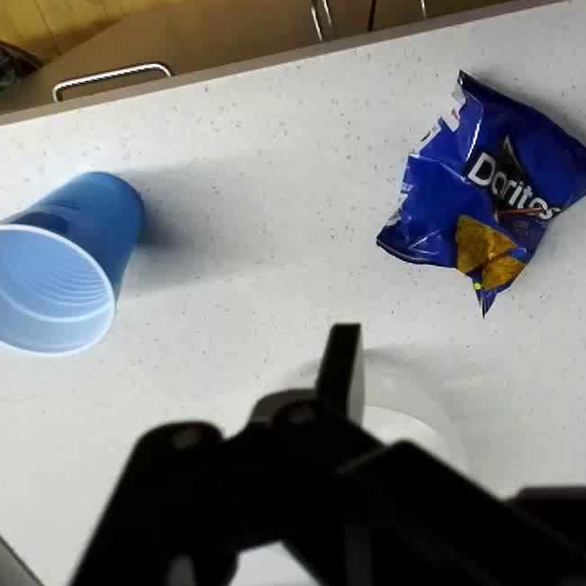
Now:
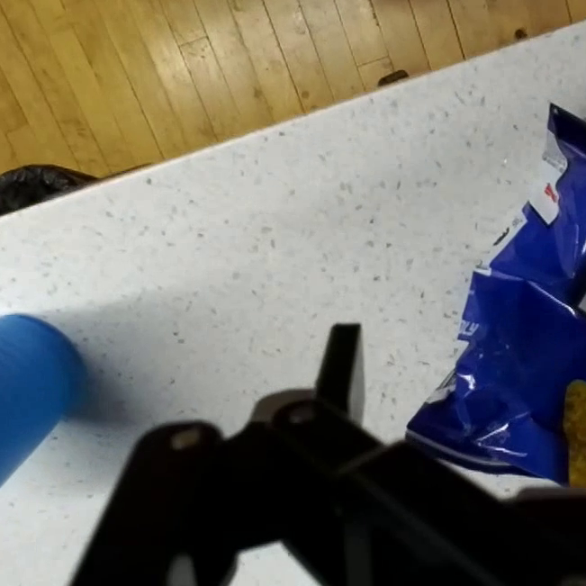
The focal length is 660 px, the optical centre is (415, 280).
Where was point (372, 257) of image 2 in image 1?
[347, 144]
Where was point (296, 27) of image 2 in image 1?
out of view
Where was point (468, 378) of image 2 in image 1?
[407, 213]
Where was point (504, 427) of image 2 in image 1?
[424, 239]
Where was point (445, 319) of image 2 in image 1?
[388, 182]
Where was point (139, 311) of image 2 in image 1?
[189, 172]
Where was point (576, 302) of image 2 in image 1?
[466, 174]
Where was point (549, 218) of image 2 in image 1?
[453, 128]
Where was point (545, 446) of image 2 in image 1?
[446, 249]
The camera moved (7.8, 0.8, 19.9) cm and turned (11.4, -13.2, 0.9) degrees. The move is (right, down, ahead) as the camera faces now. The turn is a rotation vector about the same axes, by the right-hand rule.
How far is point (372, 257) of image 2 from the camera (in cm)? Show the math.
Same point in image 1: (347, 144)
Lens distortion: small
Corrected for the turn = (347, 144) rotated by (-11.4, 13.2, -0.9) degrees = (499, 277)
Shift in x = 499 − 372 = 127 px
Pixels from centre = 499 − 415 = 84 px
Depth = (focal length × move right − pixels from centre × move ahead) ÷ shift = (660 × 7.8 − 84 × 19.9) ÷ 127 = (5148 − 1671.6) ÷ 127 = 3476.4 ÷ 127 = 27.4 cm
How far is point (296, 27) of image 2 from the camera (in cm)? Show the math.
Same point in image 1: out of view, so can't triangulate
Estimated depth ≈ 110.4 cm
